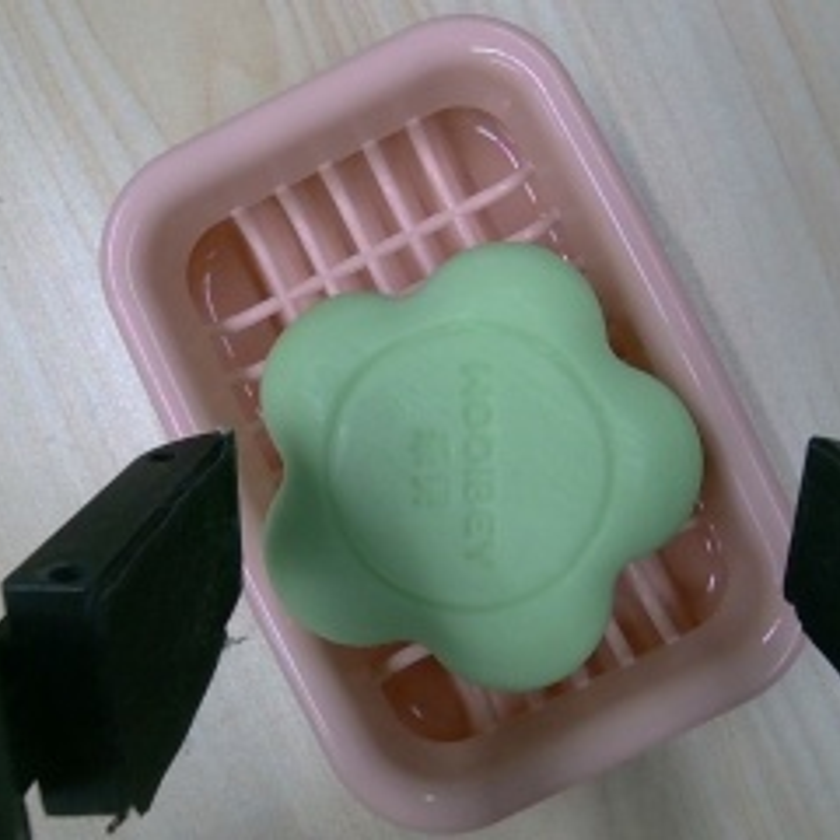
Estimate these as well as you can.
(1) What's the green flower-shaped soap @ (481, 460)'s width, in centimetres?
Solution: about 5.9 cm
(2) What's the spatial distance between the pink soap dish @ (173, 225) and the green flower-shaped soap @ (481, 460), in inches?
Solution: about 2.6 in
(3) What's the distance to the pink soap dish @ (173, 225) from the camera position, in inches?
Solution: about 5.0 in
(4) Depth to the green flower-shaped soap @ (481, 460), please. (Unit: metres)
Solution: about 0.102 m
